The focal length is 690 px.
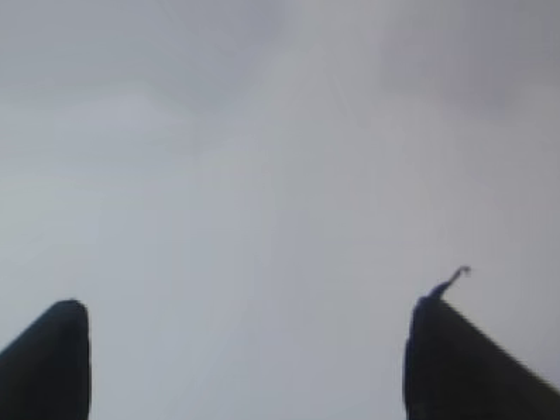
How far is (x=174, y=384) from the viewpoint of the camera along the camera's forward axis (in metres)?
0.27

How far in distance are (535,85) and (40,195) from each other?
0.593 feet

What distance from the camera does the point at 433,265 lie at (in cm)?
26.2

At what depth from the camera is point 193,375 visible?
269 millimetres

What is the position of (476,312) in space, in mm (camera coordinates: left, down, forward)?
(-72, 38, 267)

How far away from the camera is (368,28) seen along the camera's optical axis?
0.787 feet

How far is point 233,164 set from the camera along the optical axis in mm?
250

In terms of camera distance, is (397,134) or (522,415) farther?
(397,134)

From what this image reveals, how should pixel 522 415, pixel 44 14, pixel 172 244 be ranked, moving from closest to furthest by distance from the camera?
1. pixel 522 415
2. pixel 44 14
3. pixel 172 244

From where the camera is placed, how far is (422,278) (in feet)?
0.86

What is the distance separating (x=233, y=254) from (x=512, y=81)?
11.6cm

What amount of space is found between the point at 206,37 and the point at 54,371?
163 mm

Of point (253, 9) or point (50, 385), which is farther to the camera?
point (253, 9)

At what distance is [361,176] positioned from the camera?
9.96 inches

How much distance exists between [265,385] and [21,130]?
13.2 cm

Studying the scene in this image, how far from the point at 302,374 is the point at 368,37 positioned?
0.420 feet

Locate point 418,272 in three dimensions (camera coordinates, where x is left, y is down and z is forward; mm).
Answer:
(-51, 23, 262)

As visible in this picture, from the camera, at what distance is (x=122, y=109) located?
244 mm

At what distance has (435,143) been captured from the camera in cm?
25.1

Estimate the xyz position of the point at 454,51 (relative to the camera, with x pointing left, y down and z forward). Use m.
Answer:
(-0.061, -0.055, 0.243)

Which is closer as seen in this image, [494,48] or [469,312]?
[494,48]

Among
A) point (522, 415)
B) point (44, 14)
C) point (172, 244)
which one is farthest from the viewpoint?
point (172, 244)

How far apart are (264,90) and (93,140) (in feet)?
0.21
